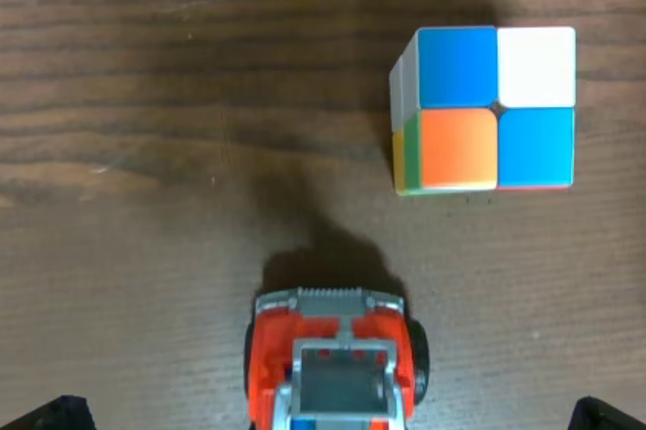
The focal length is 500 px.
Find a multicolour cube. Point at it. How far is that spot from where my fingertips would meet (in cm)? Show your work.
Where the fingertips would meet: pixel (315, 425), depth ≈ 9.5 cm
Multicolour cube: pixel (481, 78), depth ≈ 15.3 cm
Ahead = object depth − fingertip depth = 15.3 − 9.5 = 5.8 cm
Right of the fingertips ≈ 5.1 cm
Down from the fingertips ≈ -8.6 cm
Distance = √(ahead² + right² + down²) = √(5.8² + 5.1² + (-8.6)²) = 11.6 cm
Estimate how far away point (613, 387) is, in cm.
21.3
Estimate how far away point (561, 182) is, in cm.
15.6
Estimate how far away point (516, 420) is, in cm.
21.3
